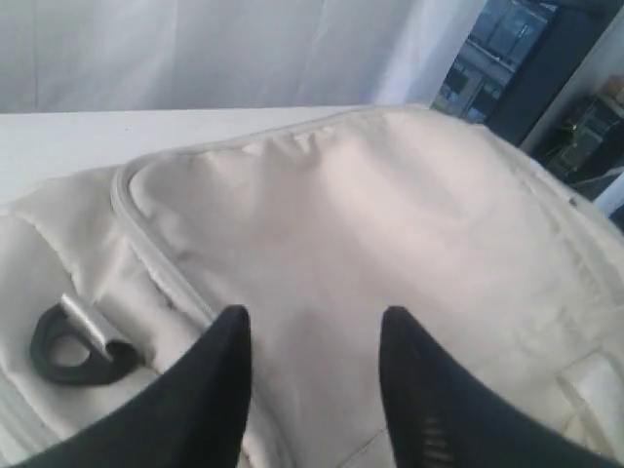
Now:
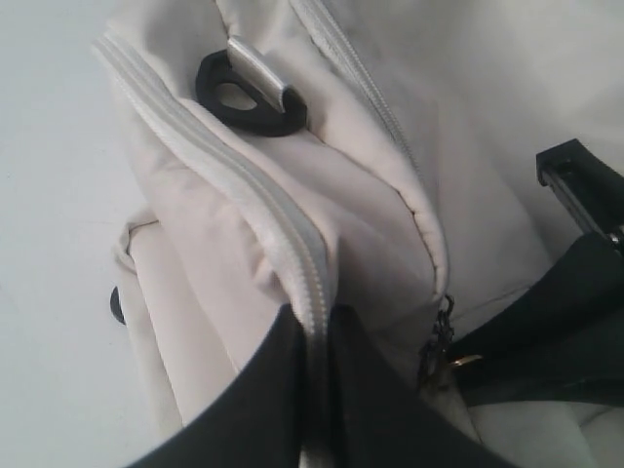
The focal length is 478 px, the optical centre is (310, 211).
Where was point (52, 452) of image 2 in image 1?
out of view
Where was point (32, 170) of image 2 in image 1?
out of view
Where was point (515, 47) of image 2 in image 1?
[350, 229]
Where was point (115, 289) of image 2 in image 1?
out of view
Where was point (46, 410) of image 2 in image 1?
out of view
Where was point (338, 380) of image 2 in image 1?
on the gripper
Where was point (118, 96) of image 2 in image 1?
out of view
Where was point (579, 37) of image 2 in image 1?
[397, 220]
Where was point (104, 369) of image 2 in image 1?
out of view
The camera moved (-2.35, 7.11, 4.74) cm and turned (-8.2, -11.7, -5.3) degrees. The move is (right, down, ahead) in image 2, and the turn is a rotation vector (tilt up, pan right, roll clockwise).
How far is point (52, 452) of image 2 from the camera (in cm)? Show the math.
Same point in image 1: out of view, so can't triangulate
Depth ≈ 21.8 cm
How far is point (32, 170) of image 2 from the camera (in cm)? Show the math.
Same point in image 1: out of view, so can't triangulate
Depth ≈ 30.8 cm
